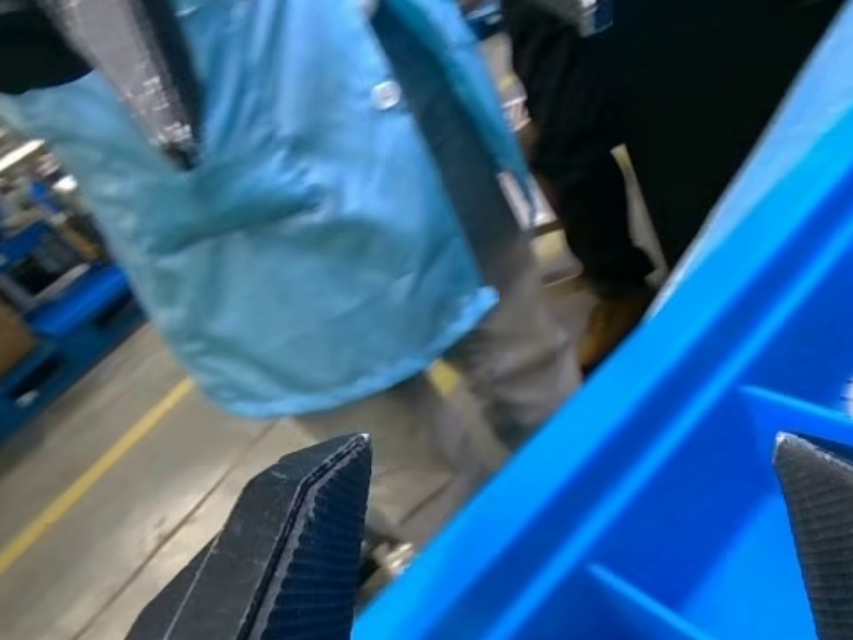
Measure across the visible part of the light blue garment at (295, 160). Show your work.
Physical span: about 34.4 cm
Edge pixels: (130, 274), (474, 37)
Apparent span = sqrt((474 - 130)^2 + (274 - 37)^2) = 418 px
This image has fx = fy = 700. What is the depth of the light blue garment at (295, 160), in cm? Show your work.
Depth = focal length * physical span / apparent span = 700 * 34.4 / 418 = 57.6 cm
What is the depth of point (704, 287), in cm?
15.3
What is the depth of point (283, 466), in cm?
8.7
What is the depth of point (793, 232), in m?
0.158
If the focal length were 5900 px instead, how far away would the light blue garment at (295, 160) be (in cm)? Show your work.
Depth = focal length * physical span / apparent span = 5900 * 34.4 / 418 = 485.6 cm
